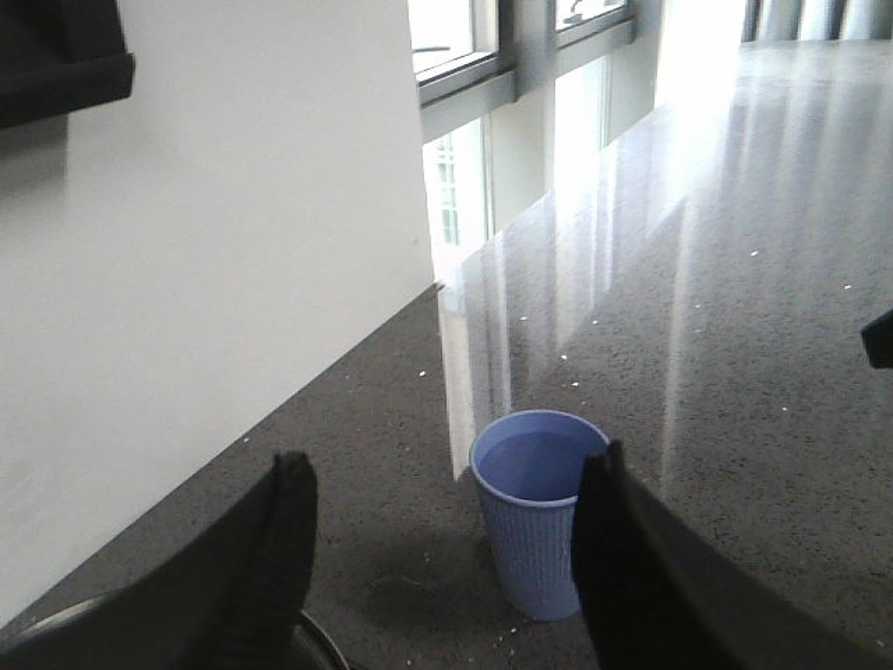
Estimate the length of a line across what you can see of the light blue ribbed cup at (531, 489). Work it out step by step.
Actual size ≈ 12.0 cm
Endpoints: (511, 603), (545, 411)
Size in pixels = √((545 - 511)² + (603 - 411)²) = 195 px
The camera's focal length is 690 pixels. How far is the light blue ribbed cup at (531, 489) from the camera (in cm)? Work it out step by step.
Depth = focal length × actual size / size in pixels = 690 × 12.0 / 195 = 42.5 cm
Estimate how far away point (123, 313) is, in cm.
48.2
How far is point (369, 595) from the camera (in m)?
0.455
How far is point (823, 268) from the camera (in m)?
0.801
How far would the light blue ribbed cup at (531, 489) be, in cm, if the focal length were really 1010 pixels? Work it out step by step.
Depth = focal length × actual size / size in pixels = 1010 × 12.0 / 195 = 62.2 cm
